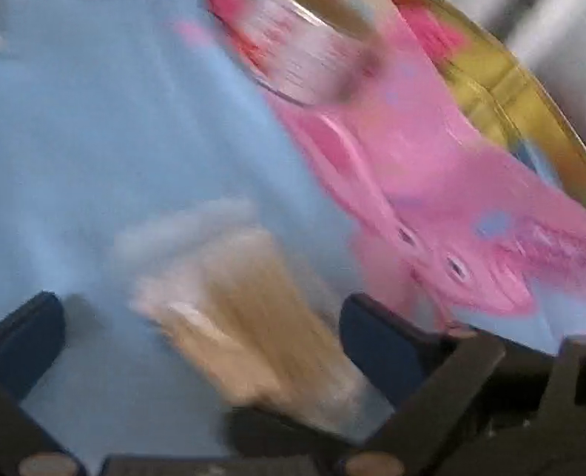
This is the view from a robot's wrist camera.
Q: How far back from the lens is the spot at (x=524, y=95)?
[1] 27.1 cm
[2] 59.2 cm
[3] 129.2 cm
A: 2
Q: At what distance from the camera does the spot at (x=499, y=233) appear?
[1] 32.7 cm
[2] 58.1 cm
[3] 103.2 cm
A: 1
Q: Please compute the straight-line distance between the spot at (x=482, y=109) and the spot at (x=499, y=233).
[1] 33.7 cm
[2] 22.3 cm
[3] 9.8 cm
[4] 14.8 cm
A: 1
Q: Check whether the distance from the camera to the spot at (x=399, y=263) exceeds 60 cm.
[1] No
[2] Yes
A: 1
